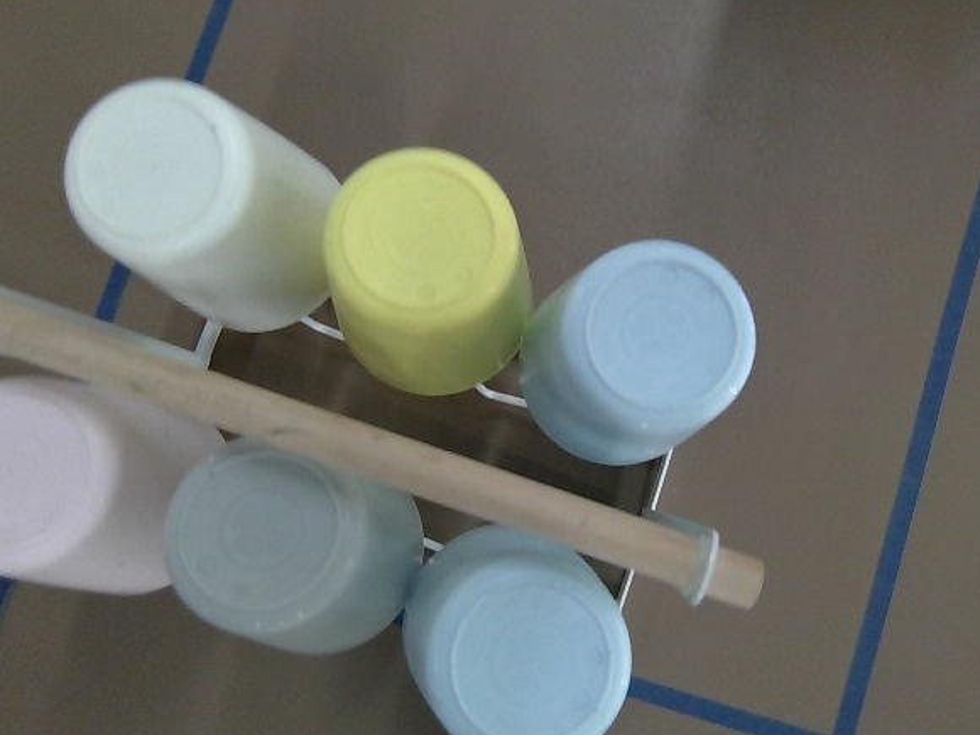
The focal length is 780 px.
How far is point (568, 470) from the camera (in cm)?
37.3
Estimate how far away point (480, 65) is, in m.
0.394
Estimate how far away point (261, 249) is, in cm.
24.6
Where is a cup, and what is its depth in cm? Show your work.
Pixel: (181, 186)
Edge pixels: (154, 283), (261, 122)
Apparent span = √((261 − 154)² + (283 − 122)²) = 193 px
Real span ≈ 5.9 cm
Distance = focal length × real span / apparent span = 780 × 5.9 / 193 = 23.8 cm
